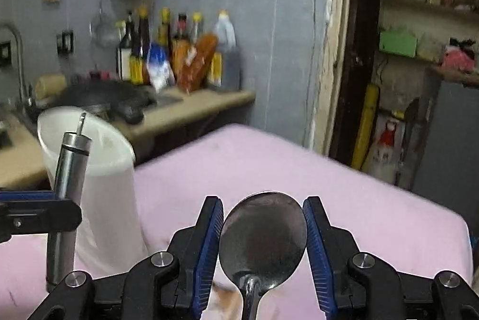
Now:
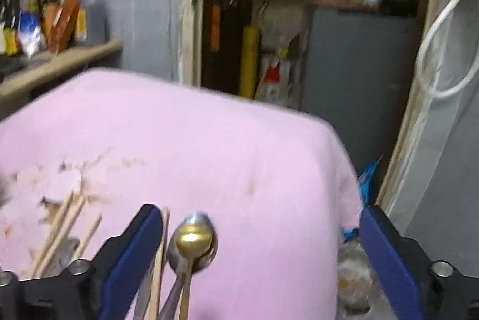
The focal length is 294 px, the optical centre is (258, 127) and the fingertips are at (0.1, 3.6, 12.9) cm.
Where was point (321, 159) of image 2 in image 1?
[464, 259]
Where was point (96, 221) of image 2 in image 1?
[274, 314]
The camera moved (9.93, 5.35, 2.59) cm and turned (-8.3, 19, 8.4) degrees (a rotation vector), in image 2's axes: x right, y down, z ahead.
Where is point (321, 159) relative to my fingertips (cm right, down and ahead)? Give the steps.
Same point in image 1: (464, 259)
Lens distortion: too large to triangulate
Estimated depth ≈ 34.3 cm
Right of the camera ≈ 7.5 cm
Down from the camera ≈ 3.8 cm
From the fingertips = (right, down, depth) - fingertips = (7.5, 3.8, 34.3) - (0.1, 3.6, 12.9) = (7.4, 0.2, 21.4) cm
Between the fingers? no
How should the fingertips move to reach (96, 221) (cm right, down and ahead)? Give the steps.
Same point in image 1: (274, 314)
Lens distortion: too large to triangulate
Estimated depth ≈ 21.9 cm
Right of the camera ≈ -14.1 cm
Down from the camera ≈ 8.2 cm
From the fingertips = (right, down, depth) - fingertips = (-14.1, 8.2, 21.9) - (0.1, 3.6, 12.9) = (-14.2, 4.6, 9.0) cm
Between the fingers? no
